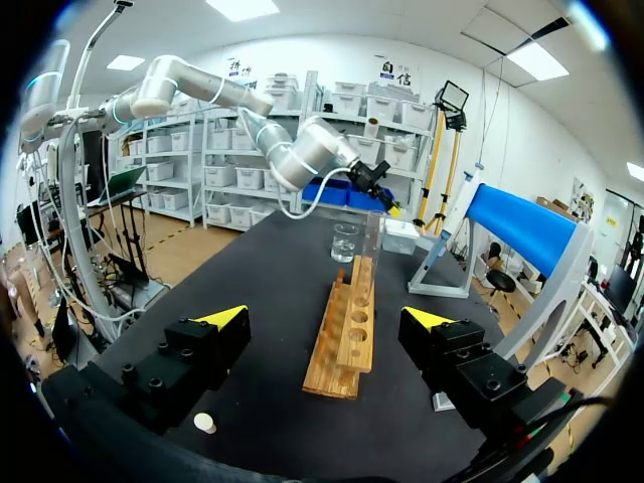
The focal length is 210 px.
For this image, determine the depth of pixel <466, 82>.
1.64 metres.
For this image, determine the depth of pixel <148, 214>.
2.52 metres.
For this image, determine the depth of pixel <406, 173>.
1.76 metres.
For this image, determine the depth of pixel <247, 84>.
2.10 metres.
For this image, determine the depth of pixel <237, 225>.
2.23 metres.
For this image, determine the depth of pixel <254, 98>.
0.56 metres.
